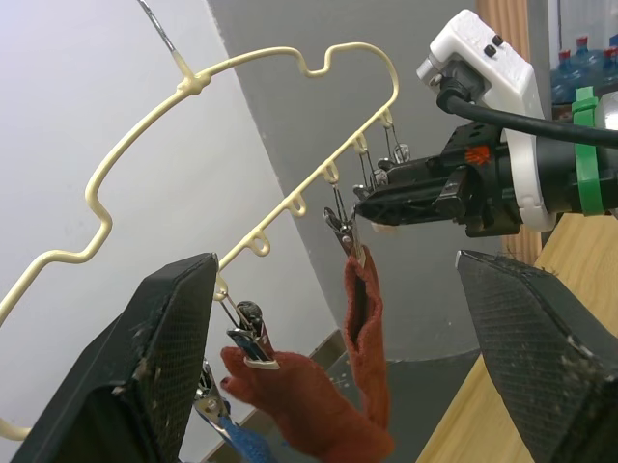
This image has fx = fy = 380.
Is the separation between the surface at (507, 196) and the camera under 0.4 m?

yes

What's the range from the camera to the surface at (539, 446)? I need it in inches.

2.8 in

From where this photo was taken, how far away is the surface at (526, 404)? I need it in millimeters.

74 mm

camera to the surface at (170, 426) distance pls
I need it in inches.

2.7 in

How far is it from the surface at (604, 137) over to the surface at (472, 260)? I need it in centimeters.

8.4 cm

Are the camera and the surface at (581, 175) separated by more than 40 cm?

no

